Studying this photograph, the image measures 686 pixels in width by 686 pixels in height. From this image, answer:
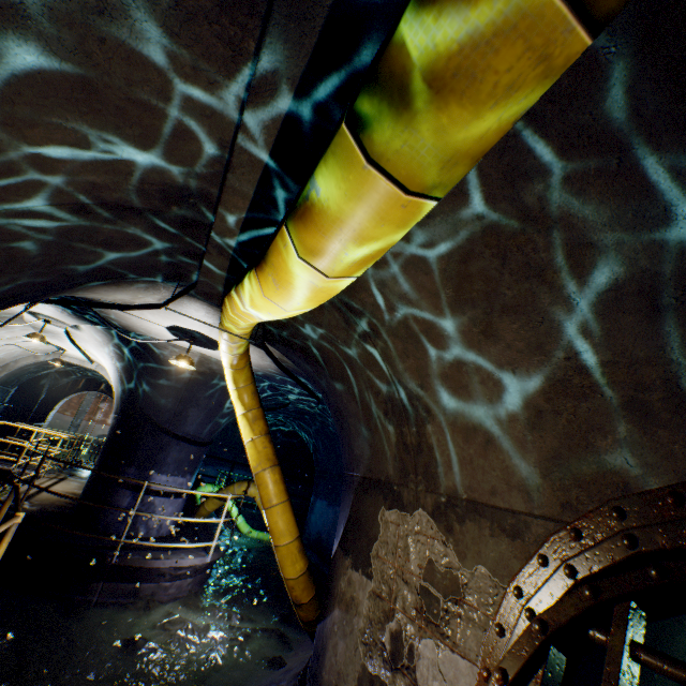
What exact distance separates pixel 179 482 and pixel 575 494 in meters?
8.30

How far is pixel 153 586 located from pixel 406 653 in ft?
18.9

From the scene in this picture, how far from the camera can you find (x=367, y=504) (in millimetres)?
3979

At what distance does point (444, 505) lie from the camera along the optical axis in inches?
117

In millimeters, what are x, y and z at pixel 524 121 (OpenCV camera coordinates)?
(811, -988, 1530)

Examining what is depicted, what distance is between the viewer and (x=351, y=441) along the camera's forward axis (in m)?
4.54

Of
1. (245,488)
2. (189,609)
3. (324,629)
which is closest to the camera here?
(324,629)

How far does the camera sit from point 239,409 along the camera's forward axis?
17.7ft

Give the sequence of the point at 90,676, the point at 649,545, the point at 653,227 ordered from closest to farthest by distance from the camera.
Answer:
the point at 653,227
the point at 649,545
the point at 90,676

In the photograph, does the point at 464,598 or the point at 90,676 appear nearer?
the point at 464,598

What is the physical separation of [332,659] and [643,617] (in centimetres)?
319

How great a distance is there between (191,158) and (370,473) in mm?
3535

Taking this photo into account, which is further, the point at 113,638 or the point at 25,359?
the point at 25,359

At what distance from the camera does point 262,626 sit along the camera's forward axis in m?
6.71

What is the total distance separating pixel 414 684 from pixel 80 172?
4436 mm

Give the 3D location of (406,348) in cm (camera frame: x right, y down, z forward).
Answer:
(58, 5, 310)

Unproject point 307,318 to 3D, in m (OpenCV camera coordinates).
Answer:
(-0.42, -0.28, 4.02)

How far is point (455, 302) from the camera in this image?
96.7 inches

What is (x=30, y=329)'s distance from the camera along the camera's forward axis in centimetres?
942

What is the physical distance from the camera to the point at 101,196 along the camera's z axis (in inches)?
98.0

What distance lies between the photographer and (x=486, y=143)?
936mm

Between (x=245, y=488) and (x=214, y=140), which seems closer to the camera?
(x=214, y=140)

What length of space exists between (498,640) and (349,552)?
2223mm
